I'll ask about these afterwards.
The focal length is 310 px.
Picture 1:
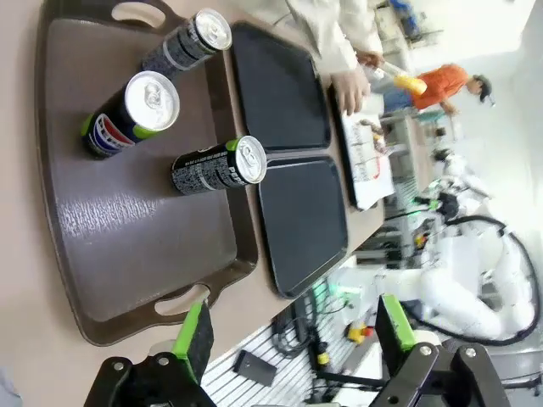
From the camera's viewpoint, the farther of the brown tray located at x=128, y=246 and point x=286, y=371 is point x=286, y=371.
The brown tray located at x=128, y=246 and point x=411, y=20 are 4379 mm apart.
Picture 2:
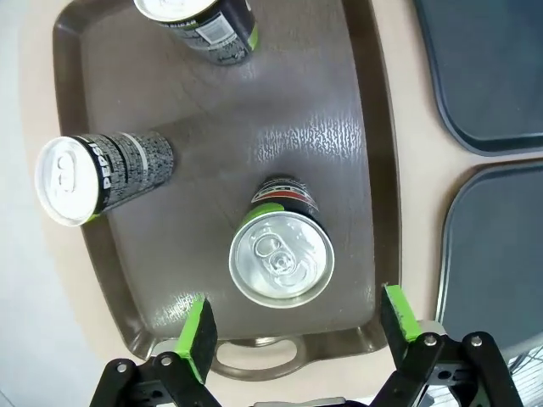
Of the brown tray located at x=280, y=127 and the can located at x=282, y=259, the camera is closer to the can.
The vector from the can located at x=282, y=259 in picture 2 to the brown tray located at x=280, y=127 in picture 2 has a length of 134 mm.
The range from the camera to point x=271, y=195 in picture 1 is 544 mm.
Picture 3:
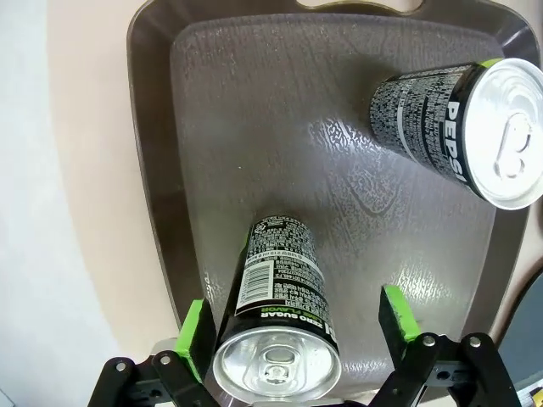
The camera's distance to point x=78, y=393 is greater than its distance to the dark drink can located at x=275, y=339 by 222 mm.
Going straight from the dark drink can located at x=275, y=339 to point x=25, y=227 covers 266 mm.
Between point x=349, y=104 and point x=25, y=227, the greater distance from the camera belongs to point x=25, y=227.
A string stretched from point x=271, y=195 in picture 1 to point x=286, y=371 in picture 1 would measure 536 mm.
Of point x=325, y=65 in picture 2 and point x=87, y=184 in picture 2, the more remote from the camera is point x=325, y=65 in picture 2.
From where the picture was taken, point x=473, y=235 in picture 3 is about 219 mm away.
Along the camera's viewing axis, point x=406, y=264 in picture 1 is 2928 mm out.
